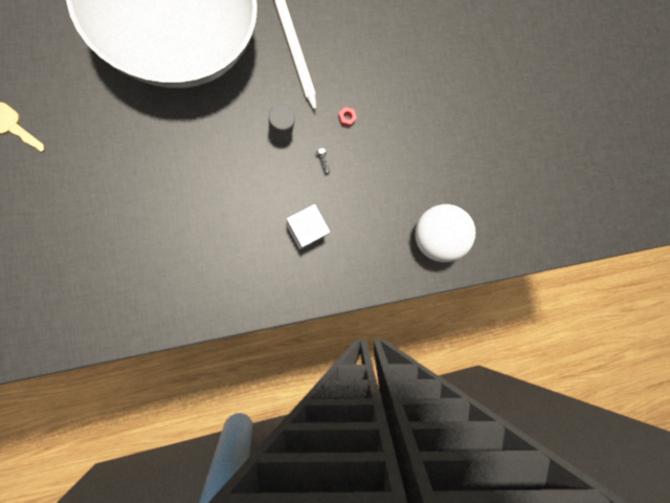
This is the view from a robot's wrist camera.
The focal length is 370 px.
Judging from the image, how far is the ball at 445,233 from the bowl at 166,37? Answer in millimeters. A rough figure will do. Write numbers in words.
three hundred thirty millimetres
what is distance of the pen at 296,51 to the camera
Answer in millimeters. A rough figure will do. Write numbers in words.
three hundred seventy-eight millimetres
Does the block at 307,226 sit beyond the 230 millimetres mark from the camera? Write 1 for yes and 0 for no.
1
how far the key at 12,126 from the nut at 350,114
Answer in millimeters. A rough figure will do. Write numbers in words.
three hundred twelve millimetres
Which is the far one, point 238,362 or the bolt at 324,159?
point 238,362
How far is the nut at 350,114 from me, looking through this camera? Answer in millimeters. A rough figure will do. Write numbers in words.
three hundred eighty-eight millimetres
